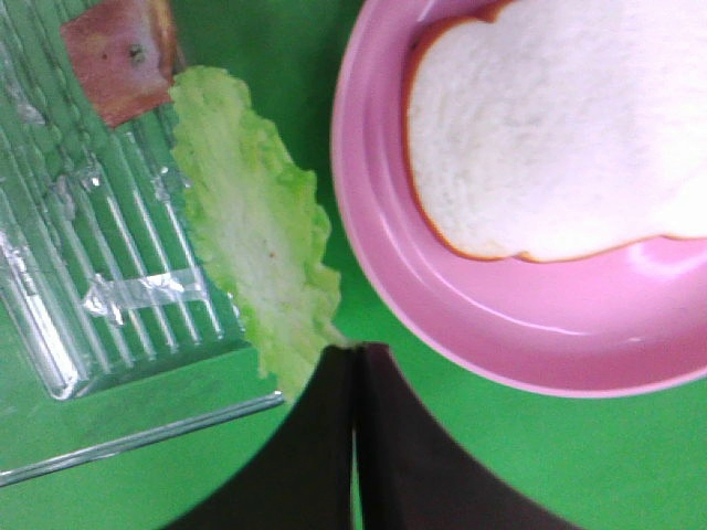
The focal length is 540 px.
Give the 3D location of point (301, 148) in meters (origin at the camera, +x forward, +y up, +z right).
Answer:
(0.226, 0.038, -0.021)

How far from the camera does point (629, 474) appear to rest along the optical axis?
0.27 m

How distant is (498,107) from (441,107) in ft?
0.07

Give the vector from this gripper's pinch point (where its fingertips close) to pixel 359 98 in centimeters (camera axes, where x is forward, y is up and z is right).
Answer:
(8.0, 8.4, 0.3)

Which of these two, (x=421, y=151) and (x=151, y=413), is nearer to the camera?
(x=421, y=151)

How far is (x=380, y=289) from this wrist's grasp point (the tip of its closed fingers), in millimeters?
91

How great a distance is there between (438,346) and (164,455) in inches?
5.88

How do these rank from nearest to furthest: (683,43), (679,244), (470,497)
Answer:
1. (470,497)
2. (683,43)
3. (679,244)

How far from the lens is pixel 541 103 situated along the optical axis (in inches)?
7.55

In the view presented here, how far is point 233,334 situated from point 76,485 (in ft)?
0.38

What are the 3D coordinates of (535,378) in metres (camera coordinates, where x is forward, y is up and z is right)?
(0.226, -0.057, 0.076)

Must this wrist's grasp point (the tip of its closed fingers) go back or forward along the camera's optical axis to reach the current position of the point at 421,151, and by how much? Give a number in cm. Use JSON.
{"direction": "forward", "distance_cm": 8.3}

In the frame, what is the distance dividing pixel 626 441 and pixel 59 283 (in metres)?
0.28

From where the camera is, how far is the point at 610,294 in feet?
0.79

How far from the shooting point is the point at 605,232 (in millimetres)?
208

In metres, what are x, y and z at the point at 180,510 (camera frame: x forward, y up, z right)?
(0.277, -0.136, -0.086)

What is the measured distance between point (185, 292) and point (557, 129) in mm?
167

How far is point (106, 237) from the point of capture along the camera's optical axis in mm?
237

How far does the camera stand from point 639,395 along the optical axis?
260 mm

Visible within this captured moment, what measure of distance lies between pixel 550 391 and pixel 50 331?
22.0cm

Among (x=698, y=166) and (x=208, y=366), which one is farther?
(x=208, y=366)

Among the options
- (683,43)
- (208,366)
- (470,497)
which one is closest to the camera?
(470,497)

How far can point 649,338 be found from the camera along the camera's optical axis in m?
0.23

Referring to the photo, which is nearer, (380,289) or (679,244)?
(380,289)

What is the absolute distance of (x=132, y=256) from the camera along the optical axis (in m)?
0.24

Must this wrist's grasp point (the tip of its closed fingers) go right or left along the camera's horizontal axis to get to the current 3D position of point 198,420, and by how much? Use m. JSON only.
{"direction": "left", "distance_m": 0.062}

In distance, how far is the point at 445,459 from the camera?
7.4cm
